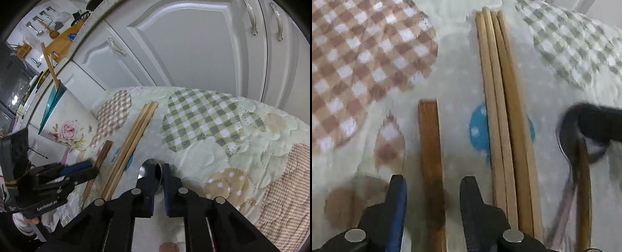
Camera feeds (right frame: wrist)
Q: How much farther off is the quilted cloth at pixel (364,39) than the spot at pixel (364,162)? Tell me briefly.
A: Estimated 30 millimeters.
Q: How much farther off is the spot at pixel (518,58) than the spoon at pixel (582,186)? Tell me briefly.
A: Estimated 30 millimeters.
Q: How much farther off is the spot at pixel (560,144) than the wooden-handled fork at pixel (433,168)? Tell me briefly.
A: Estimated 29 millimeters.
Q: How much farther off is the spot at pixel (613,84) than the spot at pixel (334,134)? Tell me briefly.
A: Estimated 74 millimeters.
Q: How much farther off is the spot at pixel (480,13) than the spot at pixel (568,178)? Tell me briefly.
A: Estimated 31 millimeters.
